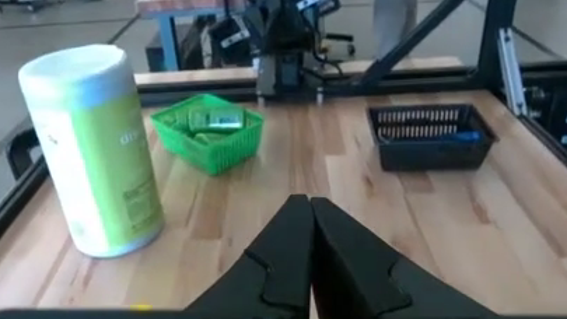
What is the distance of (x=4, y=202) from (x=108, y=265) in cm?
20.0

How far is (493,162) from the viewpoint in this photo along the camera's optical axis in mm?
634

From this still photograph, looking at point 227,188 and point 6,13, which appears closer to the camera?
point 227,188

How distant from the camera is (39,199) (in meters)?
0.61

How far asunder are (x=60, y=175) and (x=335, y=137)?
1.350 ft

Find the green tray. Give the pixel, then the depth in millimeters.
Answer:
[209,130], 650 millimeters

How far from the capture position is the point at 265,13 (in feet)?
2.07

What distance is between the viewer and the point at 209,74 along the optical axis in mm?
989

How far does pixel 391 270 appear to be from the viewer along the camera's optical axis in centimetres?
7.0

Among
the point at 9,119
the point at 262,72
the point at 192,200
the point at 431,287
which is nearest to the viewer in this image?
the point at 431,287

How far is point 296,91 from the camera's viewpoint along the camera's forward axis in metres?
0.85

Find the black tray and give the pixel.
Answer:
[430, 132]

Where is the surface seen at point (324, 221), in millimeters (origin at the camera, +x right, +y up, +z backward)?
(8, -12, -90)

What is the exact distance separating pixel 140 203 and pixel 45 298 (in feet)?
0.44

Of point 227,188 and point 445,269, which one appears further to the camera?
point 227,188

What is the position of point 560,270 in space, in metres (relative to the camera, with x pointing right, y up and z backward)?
(0.277, -0.111, -0.463)

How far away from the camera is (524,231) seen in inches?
20.23

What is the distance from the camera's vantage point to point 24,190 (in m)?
0.61

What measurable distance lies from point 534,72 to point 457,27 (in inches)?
128.44
